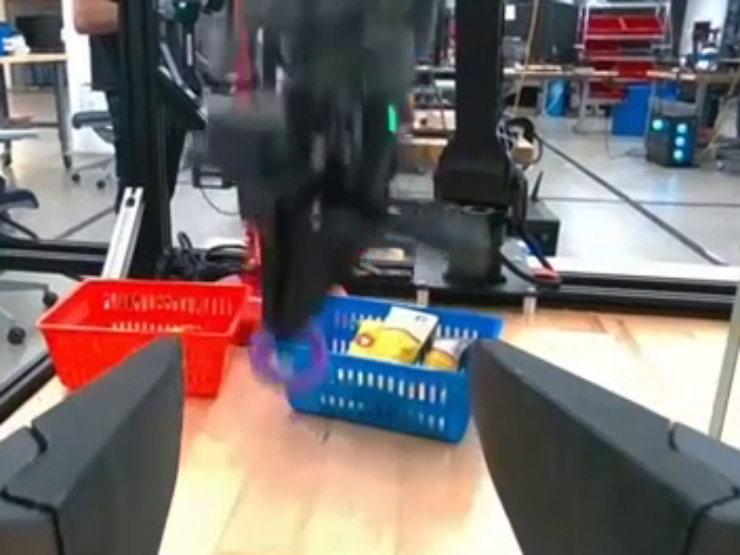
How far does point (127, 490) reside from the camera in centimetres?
7.4

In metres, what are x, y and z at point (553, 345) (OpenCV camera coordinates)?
(0.161, 0.060, 0.643)

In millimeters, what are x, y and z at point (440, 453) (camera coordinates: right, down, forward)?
(45, 116, 468)

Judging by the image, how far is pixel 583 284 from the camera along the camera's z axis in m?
0.757

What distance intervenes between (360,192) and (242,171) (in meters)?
0.070

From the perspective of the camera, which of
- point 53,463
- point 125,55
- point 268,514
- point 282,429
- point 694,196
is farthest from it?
point 694,196

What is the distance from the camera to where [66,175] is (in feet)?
16.407

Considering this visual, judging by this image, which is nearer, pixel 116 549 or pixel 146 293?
pixel 116 549

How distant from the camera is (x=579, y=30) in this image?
590.7cm

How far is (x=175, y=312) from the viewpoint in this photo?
58.8 centimetres

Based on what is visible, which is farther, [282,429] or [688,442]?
[282,429]

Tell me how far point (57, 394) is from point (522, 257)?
19.84 inches

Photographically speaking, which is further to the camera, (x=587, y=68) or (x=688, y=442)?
(x=587, y=68)

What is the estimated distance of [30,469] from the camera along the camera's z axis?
0.062 metres

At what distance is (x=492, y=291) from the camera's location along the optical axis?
2.363 ft

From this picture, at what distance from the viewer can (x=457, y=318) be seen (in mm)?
549

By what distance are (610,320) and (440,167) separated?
222mm

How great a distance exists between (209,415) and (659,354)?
39.5cm

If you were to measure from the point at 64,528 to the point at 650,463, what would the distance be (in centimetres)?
5.5

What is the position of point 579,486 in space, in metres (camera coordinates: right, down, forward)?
(0.023, 0.023, 0.081)

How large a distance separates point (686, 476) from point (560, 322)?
642 millimetres

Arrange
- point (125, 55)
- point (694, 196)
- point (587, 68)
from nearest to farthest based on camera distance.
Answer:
point (125, 55), point (694, 196), point (587, 68)

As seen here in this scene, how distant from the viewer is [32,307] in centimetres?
271.0
